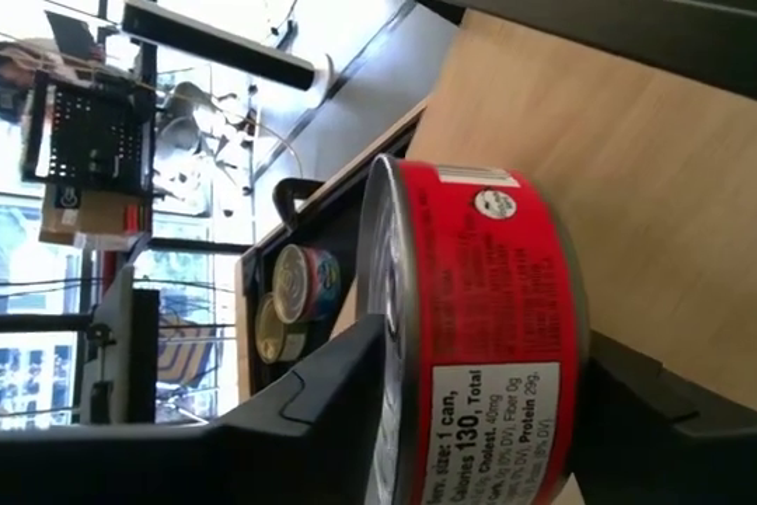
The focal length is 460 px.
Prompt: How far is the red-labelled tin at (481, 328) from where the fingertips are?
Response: About 1.3 inches.

